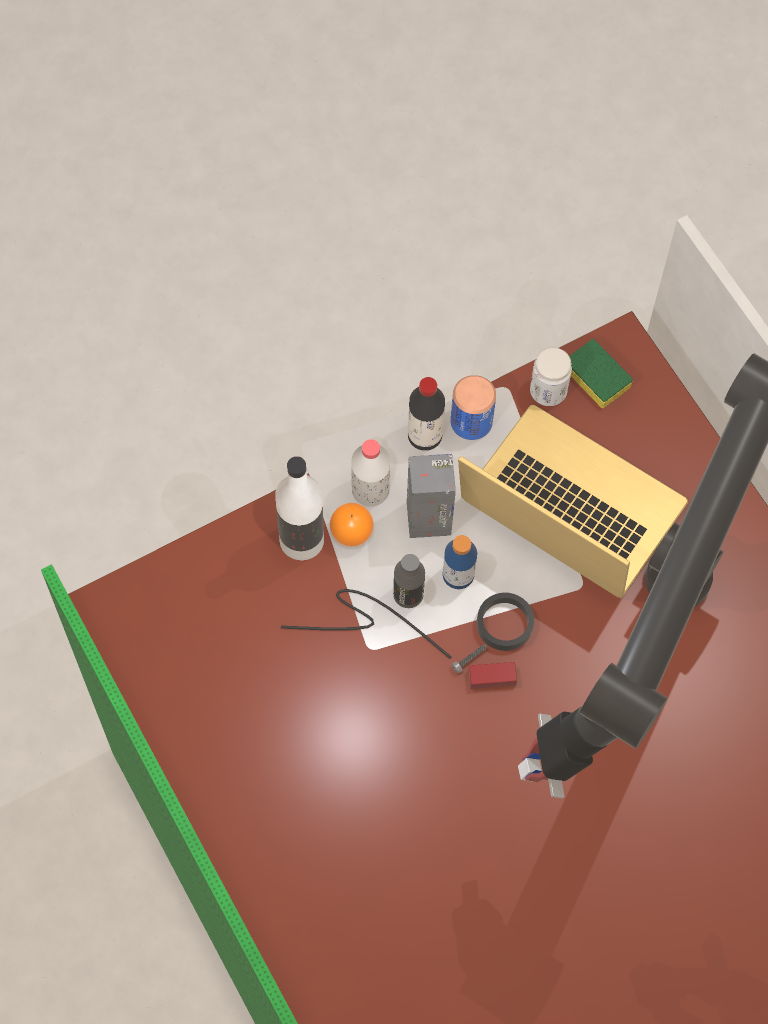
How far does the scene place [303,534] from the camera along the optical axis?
3302mm

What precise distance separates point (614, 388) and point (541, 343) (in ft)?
3.680

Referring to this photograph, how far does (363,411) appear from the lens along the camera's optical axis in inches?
178.71

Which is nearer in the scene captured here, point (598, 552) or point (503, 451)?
point (598, 552)

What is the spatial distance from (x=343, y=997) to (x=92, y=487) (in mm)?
1676

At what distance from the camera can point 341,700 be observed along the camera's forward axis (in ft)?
10.841

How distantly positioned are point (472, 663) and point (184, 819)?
1.831 ft

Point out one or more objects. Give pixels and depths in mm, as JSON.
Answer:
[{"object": "can", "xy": [473, 407], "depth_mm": 3400}, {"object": "bottle", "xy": [426, 415], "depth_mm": 3366}]

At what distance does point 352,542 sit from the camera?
132.74 inches

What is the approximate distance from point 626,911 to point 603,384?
920mm

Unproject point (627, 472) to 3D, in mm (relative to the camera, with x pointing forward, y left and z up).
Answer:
(3462, -421, 68)

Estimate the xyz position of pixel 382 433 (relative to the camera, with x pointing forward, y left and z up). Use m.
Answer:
(3.501, 0.003, 0.137)

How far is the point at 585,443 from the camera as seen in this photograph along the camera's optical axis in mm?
3484

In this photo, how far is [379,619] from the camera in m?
3.362

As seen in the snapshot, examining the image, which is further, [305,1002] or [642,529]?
[642,529]

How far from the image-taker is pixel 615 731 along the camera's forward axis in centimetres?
277.6

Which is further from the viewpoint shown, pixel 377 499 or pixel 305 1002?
pixel 377 499

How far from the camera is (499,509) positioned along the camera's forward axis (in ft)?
11.023
